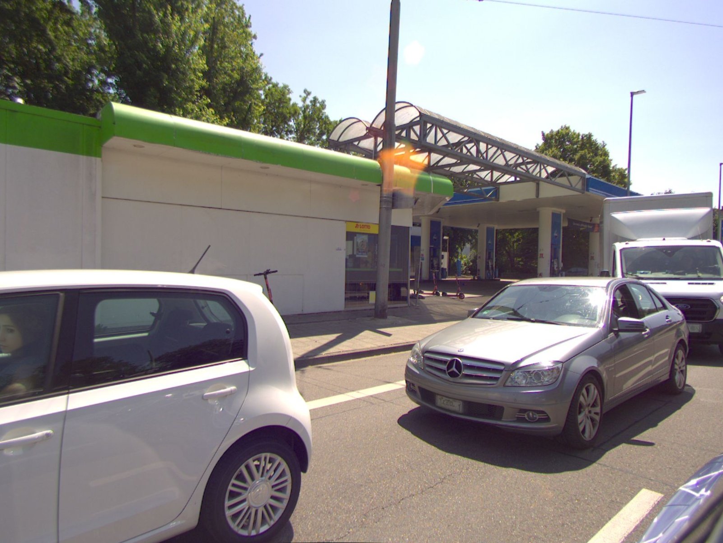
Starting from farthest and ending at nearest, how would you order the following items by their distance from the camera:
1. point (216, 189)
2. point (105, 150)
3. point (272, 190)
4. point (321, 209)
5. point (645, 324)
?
1. point (321, 209)
2. point (272, 190)
3. point (216, 189)
4. point (105, 150)
5. point (645, 324)

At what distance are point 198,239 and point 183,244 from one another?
1.13 feet

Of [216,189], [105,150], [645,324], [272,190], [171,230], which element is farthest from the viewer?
[272,190]

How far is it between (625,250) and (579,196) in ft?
42.9

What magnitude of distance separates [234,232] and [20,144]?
420 centimetres

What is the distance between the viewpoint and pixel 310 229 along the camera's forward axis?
11.5 meters

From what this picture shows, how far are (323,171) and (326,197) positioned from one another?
1.58 meters

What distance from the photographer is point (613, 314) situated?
202 inches

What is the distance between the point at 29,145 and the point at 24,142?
71 mm

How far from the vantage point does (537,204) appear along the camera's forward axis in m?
26.6

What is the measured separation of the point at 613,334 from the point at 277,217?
790 centimetres

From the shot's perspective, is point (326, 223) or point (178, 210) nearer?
point (178, 210)

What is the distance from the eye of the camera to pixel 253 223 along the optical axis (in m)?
10.3

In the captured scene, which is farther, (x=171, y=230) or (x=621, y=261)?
(x=621, y=261)

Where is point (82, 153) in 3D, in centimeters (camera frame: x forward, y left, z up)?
(766, 497, 202)

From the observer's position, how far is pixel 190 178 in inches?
363

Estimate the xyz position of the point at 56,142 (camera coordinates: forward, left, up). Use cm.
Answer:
(739, 526, 213)

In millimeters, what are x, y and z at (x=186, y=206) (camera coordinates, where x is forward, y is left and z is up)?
(9231, 3694, 1320)

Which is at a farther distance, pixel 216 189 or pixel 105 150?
pixel 216 189

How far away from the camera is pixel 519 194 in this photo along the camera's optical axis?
24.0 m

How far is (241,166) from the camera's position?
9980 millimetres

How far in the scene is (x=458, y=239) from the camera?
52662mm

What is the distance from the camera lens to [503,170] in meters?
20.7
